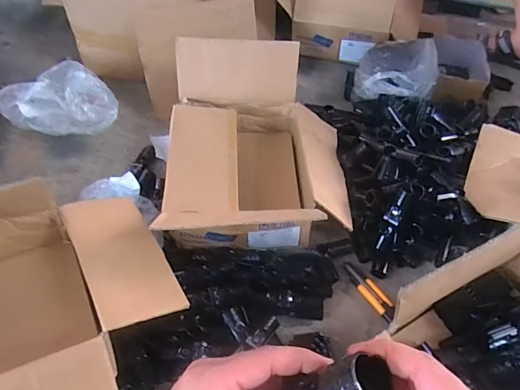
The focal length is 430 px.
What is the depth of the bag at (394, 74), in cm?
112.7
